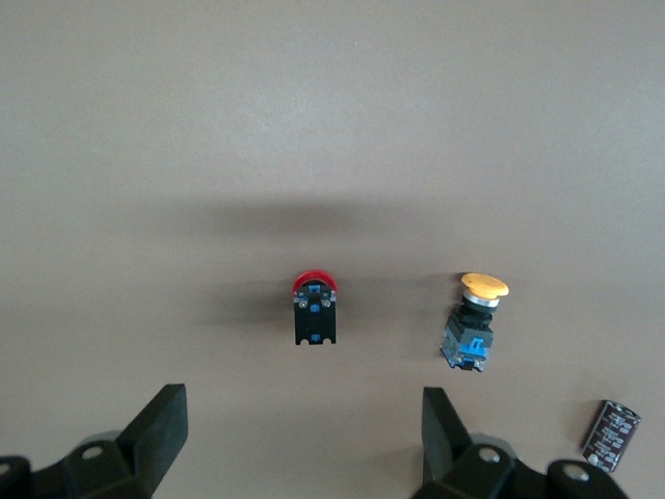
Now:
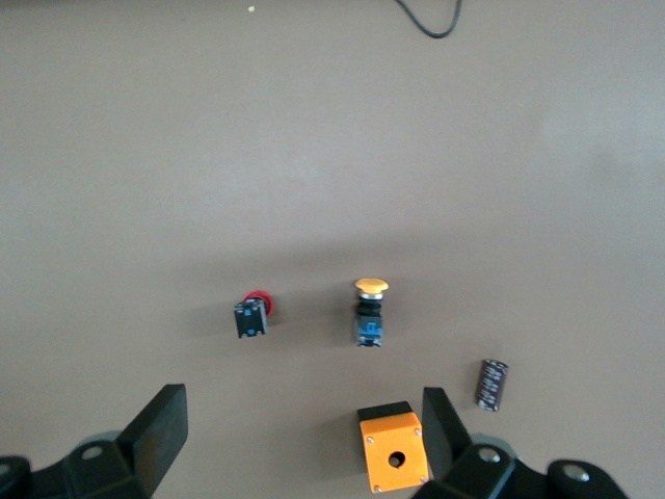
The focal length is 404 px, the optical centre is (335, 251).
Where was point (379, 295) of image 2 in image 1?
[494, 302]
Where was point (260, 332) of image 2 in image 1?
[329, 340]
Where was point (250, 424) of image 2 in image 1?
[281, 447]
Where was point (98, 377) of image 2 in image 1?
[77, 362]
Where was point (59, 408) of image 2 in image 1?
[19, 396]
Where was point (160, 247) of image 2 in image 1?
[185, 189]
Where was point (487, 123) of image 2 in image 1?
out of view
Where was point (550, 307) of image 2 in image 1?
out of view
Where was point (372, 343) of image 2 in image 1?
[471, 366]
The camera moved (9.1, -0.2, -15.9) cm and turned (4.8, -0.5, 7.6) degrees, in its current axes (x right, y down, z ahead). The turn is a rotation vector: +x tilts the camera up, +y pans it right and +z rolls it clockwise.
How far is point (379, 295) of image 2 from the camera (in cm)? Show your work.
In image 1: (494, 302)
Lens distortion: small
Corrected for the turn = (494, 302) rotated by (-4.8, 0.5, -7.6) degrees = (508, 315)
Shift in x = 508 − 379 = 129 px
Pixels from centre = 508 − 335 = 173 px
Depth = (focal length × move right − pixels from centre × move ahead) / shift = (404 × 9.1 − 173 × (-15.9)) / 129 = (3676.4 − (-2750.7)) / 129 = 6427.1 / 129 = 49.8 cm
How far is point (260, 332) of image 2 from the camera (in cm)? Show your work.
In image 1: (329, 340)
Lens distortion: small
Corrected for the turn = (329, 340) rotated by (-4.8, 0.5, -7.6) degrees = (347, 376)
Shift in x = 347 − 260 = 87 px
Pixels from centre = 347 − 335 = 12 px
Depth = (focal length × move right − pixels from centre × move ahead) / shift = (404 × 9.1 − 12 × (-15.9)) / 87 = (3676.4 − (-190.8)) / 87 = 3867.2 / 87 = 44.5 cm
